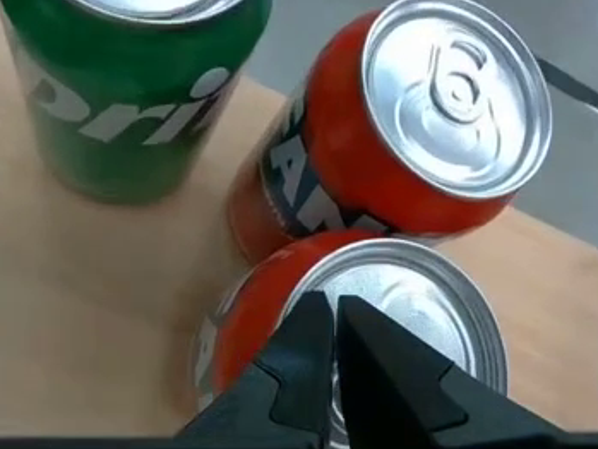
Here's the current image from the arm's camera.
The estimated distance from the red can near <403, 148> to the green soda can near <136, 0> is 6.6 cm.
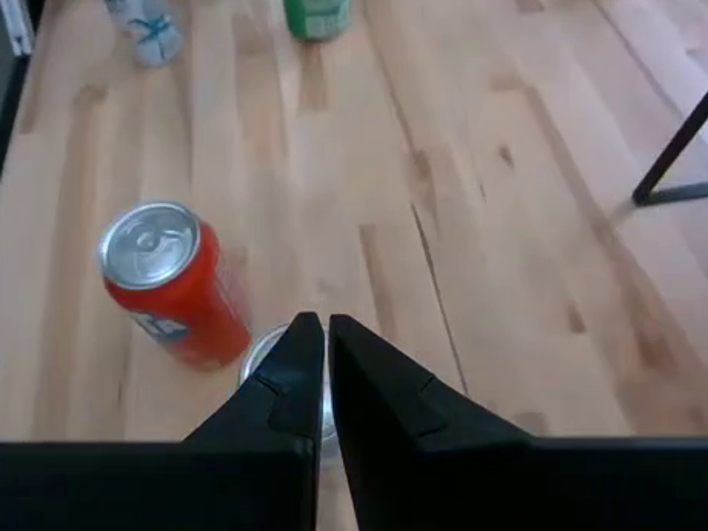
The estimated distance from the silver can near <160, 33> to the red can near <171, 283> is 34.4 cm.
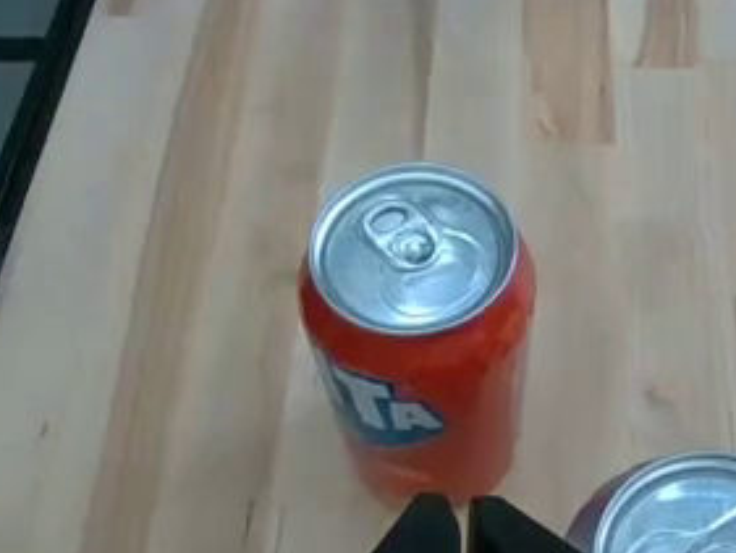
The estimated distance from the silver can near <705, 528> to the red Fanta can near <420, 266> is 9.4 cm.
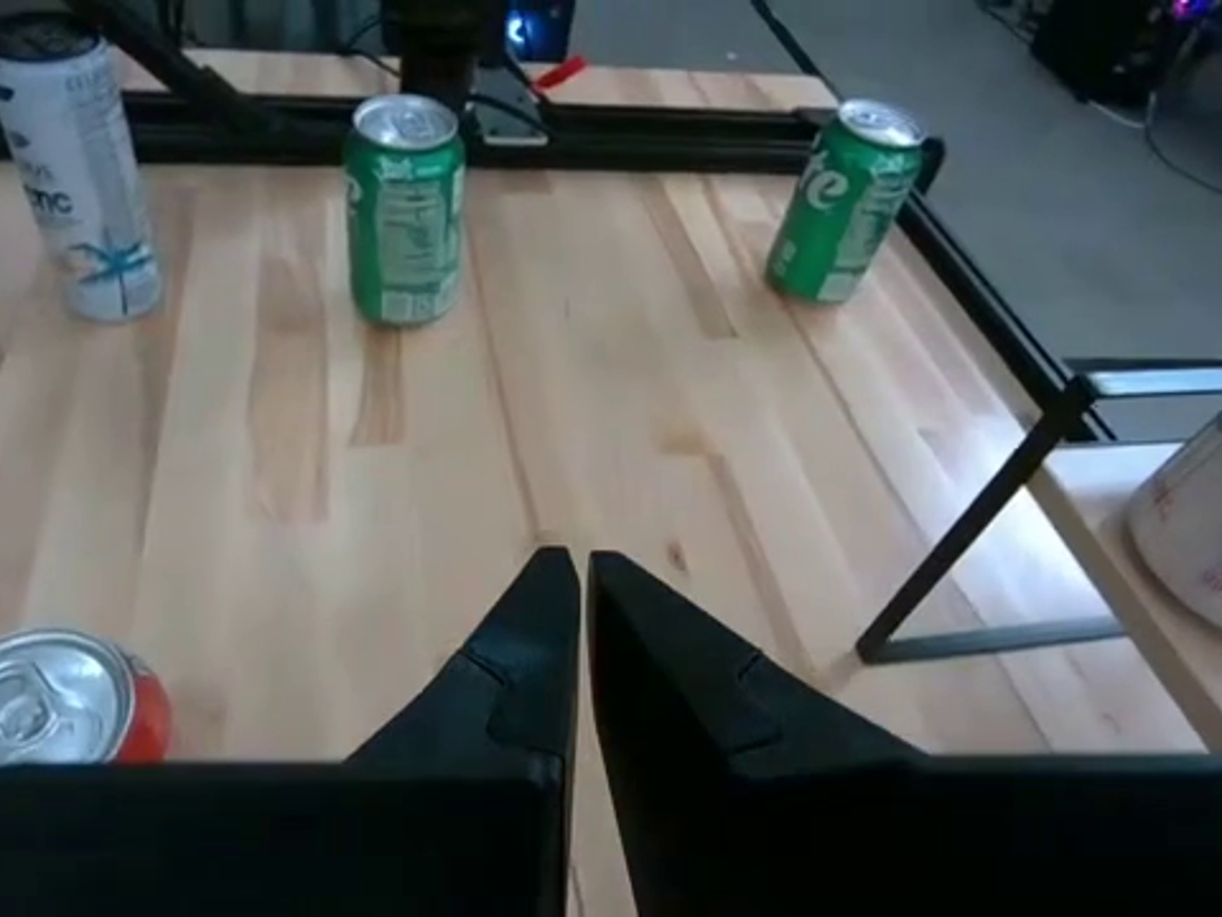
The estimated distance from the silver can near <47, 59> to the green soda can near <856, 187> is 44.2 cm.
